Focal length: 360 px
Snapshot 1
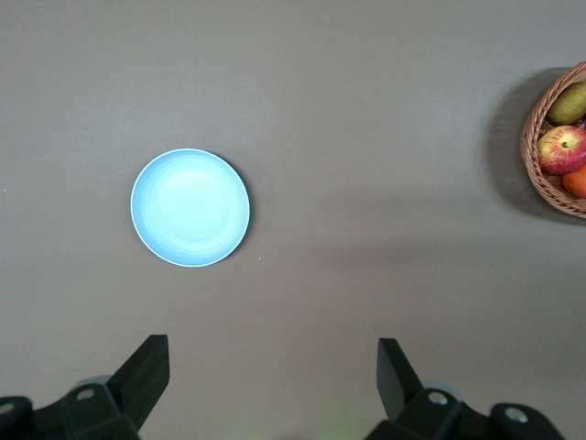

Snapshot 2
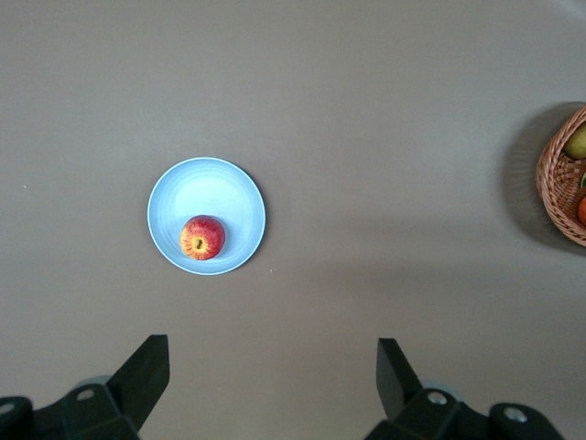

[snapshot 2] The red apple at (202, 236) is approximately 2.8 in in width.
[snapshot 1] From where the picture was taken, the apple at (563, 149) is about 20.8 in away.
